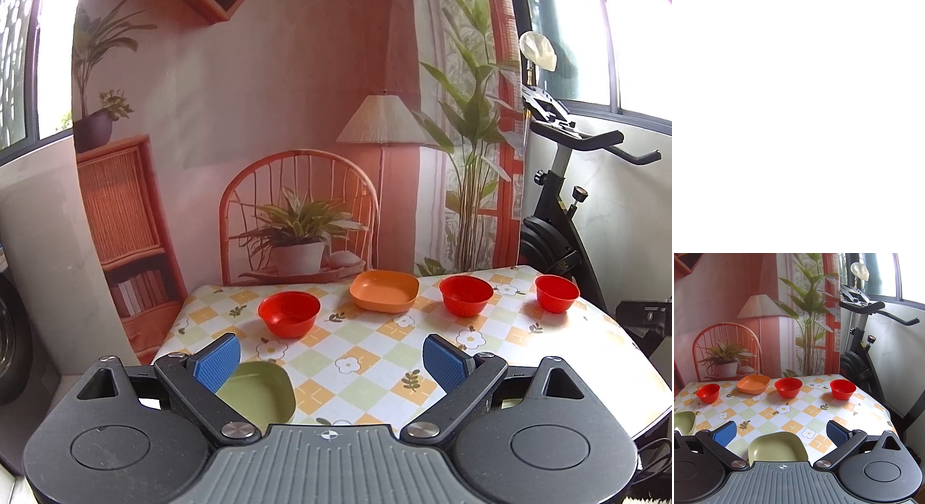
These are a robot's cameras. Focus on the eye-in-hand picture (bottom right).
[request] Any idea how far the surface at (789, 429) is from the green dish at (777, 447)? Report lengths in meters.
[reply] 0.089
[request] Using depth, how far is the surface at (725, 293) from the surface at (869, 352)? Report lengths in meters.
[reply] 1.149
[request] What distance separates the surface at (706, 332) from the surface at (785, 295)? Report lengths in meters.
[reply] 0.472
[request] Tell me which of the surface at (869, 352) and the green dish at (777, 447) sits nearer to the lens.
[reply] green dish at (777, 447)
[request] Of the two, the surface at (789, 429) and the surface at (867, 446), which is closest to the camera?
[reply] surface at (867, 446)
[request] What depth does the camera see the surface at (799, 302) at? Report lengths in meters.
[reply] 0.742
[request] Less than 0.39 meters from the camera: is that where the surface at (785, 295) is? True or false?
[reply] False.
